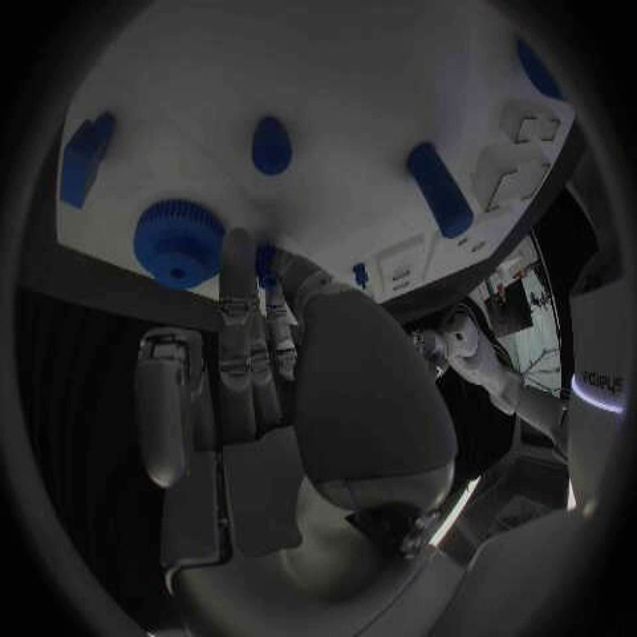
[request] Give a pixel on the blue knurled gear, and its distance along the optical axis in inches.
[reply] <179, 242>, 3.1 inches
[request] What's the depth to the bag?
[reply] I can't see the bag here.
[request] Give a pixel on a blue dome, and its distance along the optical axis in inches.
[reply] <271, 145>, 1.7 inches
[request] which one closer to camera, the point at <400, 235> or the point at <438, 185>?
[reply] The point at <438, 185>
